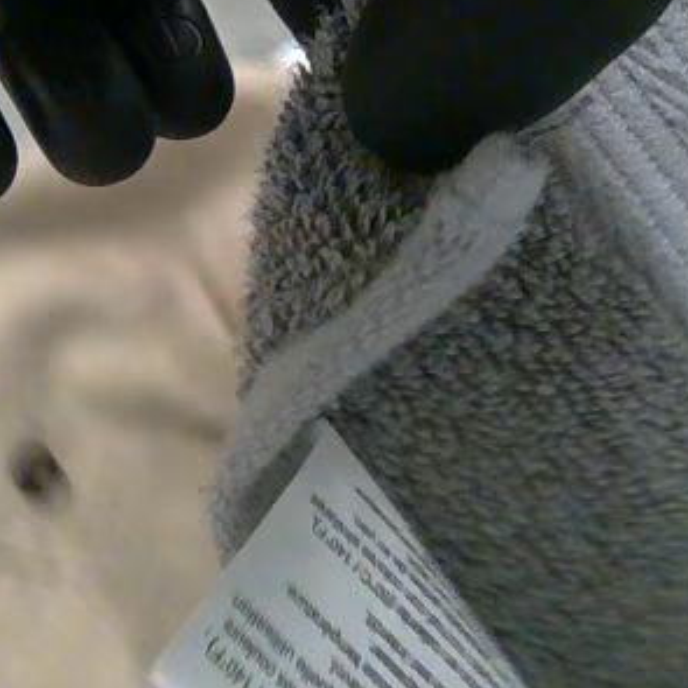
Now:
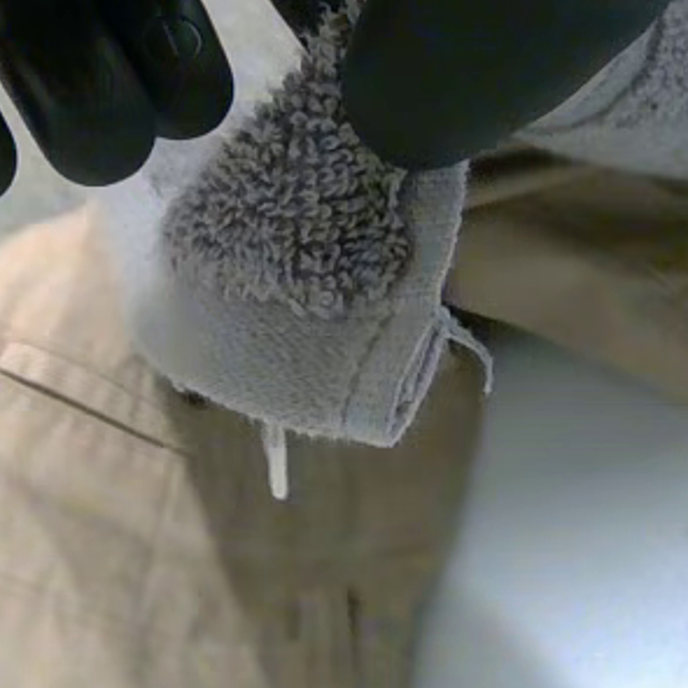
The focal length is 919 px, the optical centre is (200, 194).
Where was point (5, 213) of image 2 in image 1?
out of view
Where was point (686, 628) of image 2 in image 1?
out of view
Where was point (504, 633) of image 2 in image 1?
out of view
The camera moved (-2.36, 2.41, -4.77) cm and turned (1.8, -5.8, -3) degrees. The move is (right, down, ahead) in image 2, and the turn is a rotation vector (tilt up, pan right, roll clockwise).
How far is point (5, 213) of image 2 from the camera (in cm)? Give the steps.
In image 1: out of view, so can't triangulate
Estimated depth ~ 69.6 cm
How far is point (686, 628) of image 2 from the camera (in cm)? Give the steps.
In image 1: out of view, so can't triangulate
Estimated depth ~ 21.4 cm
